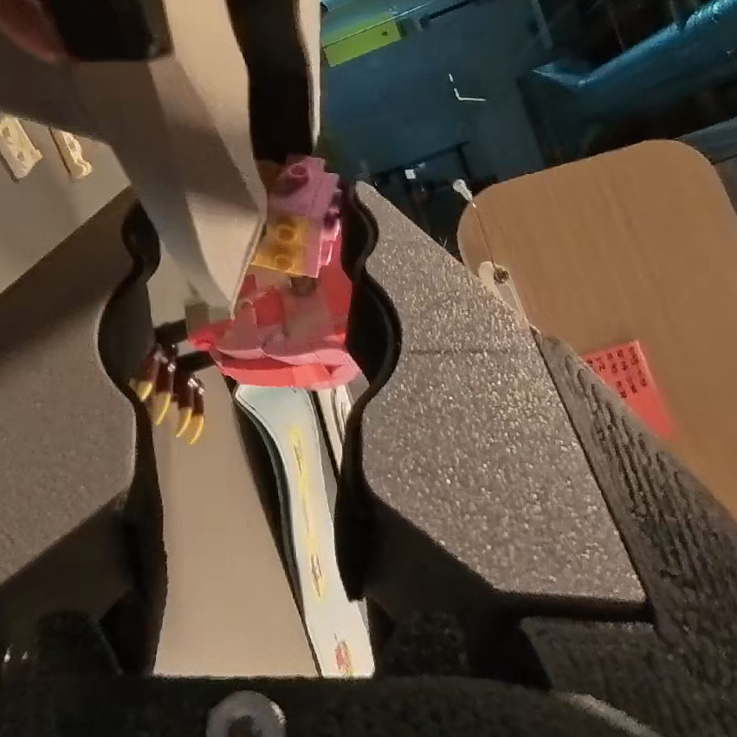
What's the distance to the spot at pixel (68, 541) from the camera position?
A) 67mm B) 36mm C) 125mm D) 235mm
A
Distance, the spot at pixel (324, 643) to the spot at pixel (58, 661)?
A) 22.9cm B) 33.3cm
B
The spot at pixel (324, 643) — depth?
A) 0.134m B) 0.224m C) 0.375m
C
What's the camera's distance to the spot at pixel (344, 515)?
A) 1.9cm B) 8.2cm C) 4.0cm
B
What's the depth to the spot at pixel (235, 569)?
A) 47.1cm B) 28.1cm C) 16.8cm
B
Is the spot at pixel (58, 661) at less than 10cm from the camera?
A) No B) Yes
B
